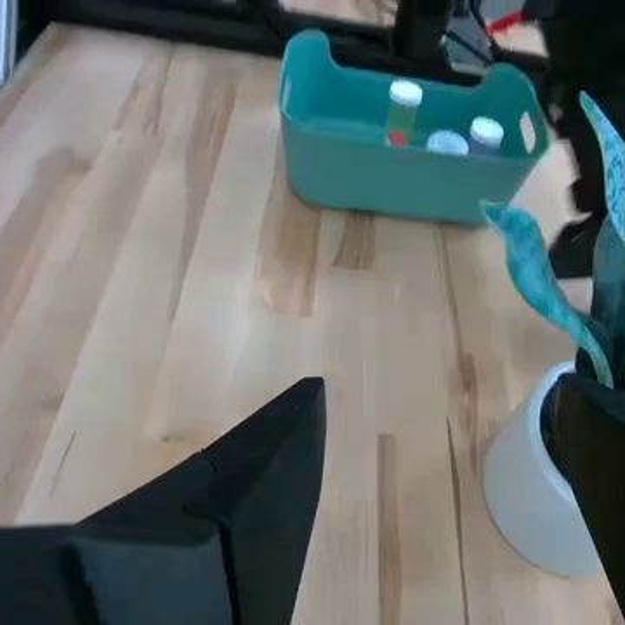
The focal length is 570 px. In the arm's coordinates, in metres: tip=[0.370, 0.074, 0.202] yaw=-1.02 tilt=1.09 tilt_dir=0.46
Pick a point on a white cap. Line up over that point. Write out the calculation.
White cap: pixel (405, 89)
Going straight down, the gripper lands: below the image
Offset right in the image ≈ 0.017 m
Offset up in the image ≈ 0.384 m
Image right, in the arm's axes = (cos(yaw), sin(yaw)) = (cos(-1.02), sin(-1.02)) = (0.523, -0.852)
Image up, in the arm's axes = (-sin(yaw), cos(yaw)) = (0.852, 0.523)
Move = offset right × image right + offset up × image up = 0.017 × (0.523, -0.852) + 0.384 × (0.852, 0.523) = (0.336, 0.186) m
Goal = tip + move = (0.370, 0.074) + (0.336, 0.186) = (0.706, 0.260) m
Distance to move = √(0.336² + 0.186²) = 0.384 m
Lined up before the move (within 0.02 m)? 0.384 ≥ 0.02, so no
